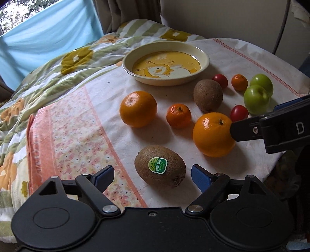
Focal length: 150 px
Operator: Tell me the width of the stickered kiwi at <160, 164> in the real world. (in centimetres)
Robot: 6 cm
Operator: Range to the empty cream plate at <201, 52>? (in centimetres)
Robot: 30 cm
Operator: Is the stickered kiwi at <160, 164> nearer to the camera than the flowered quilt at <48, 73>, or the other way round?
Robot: the stickered kiwi
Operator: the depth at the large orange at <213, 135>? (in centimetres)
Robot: 16 cm
